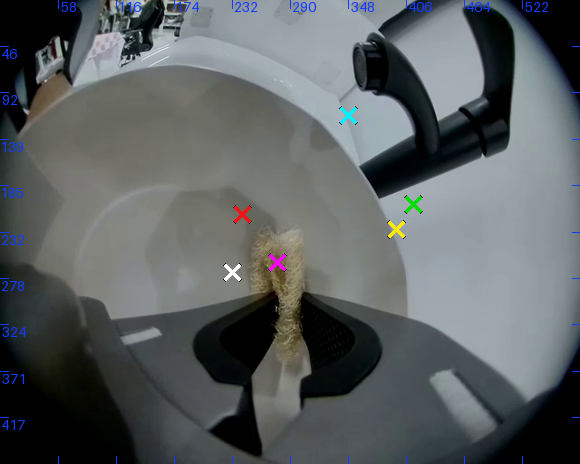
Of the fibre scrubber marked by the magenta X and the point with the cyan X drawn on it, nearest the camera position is the fibre scrubber marked by the magenta X.
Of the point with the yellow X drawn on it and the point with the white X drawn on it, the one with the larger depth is the point with the yellow X drawn on it.
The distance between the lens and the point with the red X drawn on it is 0.114 m.
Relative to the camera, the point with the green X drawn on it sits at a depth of 0.149 m.
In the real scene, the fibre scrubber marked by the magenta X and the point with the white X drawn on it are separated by 0.045 m, point to point.
